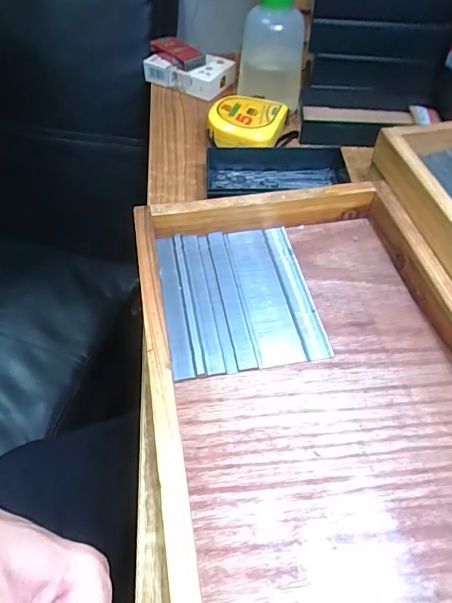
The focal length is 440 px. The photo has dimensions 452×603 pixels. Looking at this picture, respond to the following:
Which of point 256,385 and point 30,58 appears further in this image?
point 30,58

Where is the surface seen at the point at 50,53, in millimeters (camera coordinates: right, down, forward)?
(-303, -428, 765)

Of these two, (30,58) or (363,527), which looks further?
(30,58)

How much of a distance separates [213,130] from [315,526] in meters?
0.335

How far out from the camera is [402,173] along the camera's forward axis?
33.0 cm

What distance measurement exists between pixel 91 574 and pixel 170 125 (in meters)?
0.398

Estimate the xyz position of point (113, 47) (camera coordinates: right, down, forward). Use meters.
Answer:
(-0.181, -0.408, 0.711)

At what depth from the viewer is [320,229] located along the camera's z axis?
0.362 metres

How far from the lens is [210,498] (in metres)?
0.231

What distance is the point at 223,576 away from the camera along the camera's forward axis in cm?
20.9

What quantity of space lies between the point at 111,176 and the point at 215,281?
0.598 metres

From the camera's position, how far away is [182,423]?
0.839 ft

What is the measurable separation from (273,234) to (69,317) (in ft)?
1.620

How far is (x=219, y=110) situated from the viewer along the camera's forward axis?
41.6cm

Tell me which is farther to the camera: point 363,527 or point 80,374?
point 80,374

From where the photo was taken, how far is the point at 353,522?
0.224 m

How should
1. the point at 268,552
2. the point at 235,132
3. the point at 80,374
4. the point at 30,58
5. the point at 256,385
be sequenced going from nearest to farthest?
the point at 268,552 < the point at 256,385 < the point at 235,132 < the point at 80,374 < the point at 30,58

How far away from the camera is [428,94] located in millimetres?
457

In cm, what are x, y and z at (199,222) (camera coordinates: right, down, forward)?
(-2.0, -6.1, 34.1)

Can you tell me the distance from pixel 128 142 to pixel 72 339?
340 mm

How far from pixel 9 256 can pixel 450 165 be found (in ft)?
2.417

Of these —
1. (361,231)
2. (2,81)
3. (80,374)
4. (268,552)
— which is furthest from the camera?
(2,81)

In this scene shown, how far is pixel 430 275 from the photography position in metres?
0.295
